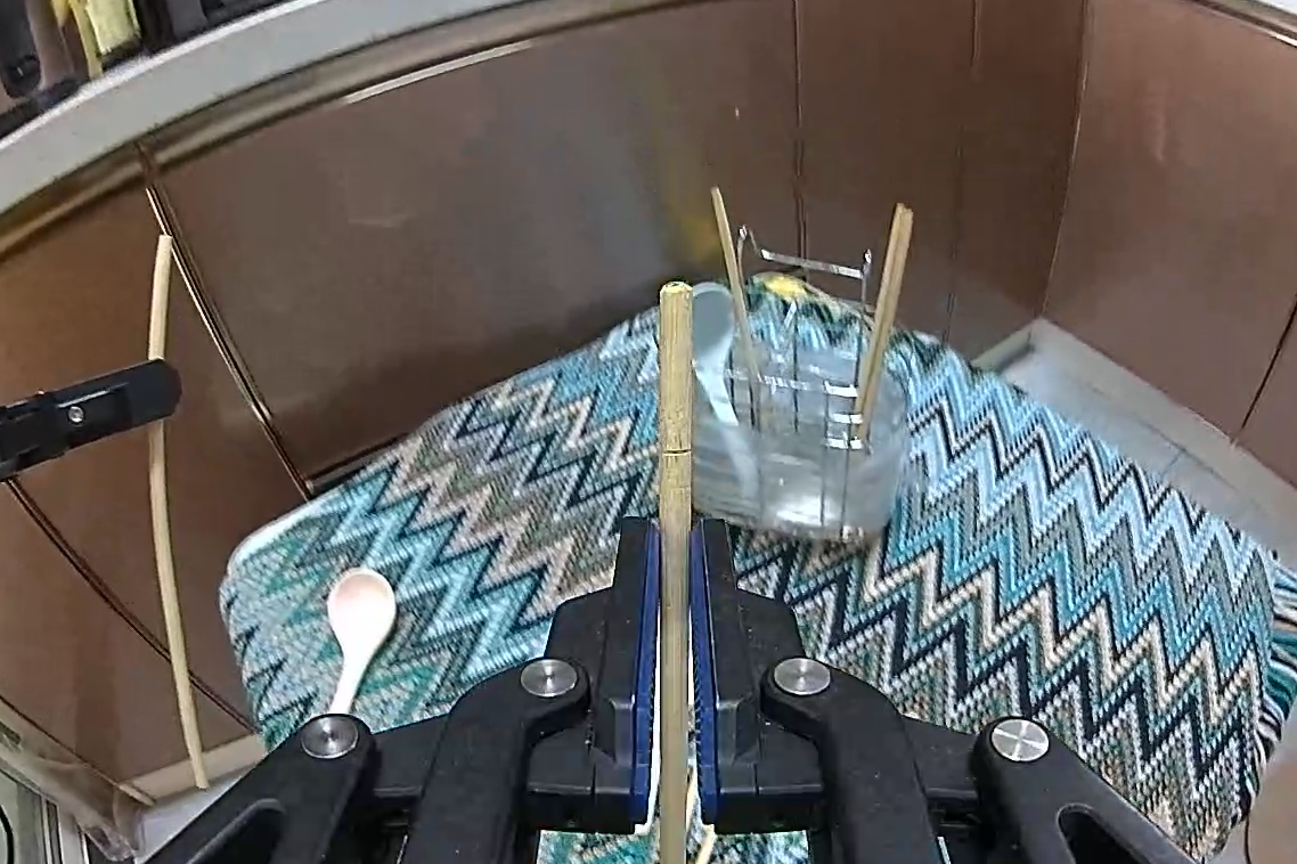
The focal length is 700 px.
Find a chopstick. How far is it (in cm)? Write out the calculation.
Location: (906, 218)
Edges: (858, 436), (907, 207)
Apparent size = √((907 − 858)² + (436 − 207)²) = 234 px
Real size ≈ 12.6 cm
Distance = focal length × real size / apparent size = 700 × 12.6 / 234 = 37.7 cm
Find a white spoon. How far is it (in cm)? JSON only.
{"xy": [361, 604], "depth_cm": 39.8}
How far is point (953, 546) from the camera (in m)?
0.416
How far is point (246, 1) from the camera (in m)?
0.557
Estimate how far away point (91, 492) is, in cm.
45.3
